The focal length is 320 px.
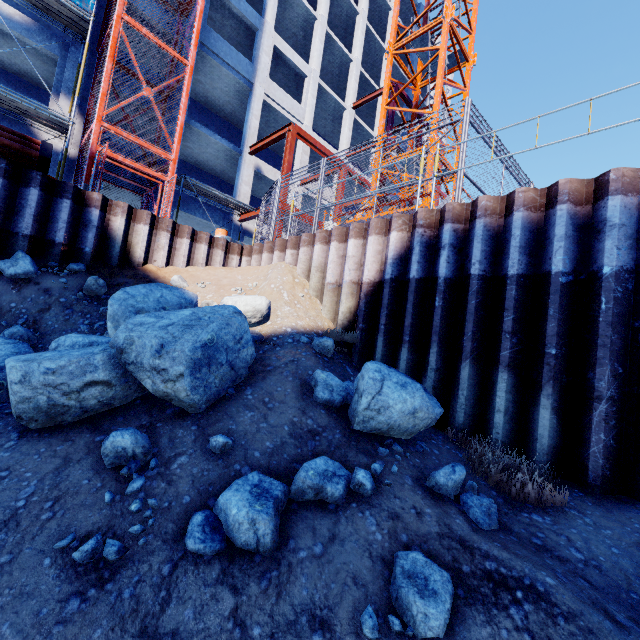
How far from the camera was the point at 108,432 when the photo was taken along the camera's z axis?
317 centimetres

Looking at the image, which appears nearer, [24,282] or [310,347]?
[310,347]

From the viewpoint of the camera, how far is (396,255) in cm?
582

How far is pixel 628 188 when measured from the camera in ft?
12.4

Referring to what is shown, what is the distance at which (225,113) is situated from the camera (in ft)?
68.9

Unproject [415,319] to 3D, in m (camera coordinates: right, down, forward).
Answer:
(1.61, -0.01, 5.39)

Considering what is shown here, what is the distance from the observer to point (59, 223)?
6434 millimetres

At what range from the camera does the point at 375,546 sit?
7.87 feet

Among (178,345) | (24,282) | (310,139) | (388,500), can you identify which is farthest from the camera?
(310,139)

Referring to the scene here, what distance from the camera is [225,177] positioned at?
21344 millimetres

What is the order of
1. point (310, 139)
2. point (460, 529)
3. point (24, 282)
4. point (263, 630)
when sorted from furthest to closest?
point (310, 139), point (24, 282), point (460, 529), point (263, 630)

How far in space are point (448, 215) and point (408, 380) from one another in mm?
3056

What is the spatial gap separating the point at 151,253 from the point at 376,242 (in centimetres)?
546

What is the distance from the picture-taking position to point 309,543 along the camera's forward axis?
2.38m

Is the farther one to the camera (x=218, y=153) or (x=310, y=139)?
(x=218, y=153)

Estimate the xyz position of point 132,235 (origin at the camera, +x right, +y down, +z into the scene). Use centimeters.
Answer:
(-440, -198, 750)

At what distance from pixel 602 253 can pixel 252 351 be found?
4493mm

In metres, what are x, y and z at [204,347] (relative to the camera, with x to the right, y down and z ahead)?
(-1.29, 0.31, 3.56)

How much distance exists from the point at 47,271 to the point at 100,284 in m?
0.98

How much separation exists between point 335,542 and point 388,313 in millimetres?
3946

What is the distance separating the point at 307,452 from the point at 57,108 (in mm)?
16449

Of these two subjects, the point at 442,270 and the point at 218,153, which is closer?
the point at 442,270

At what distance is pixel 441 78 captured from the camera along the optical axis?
1135cm
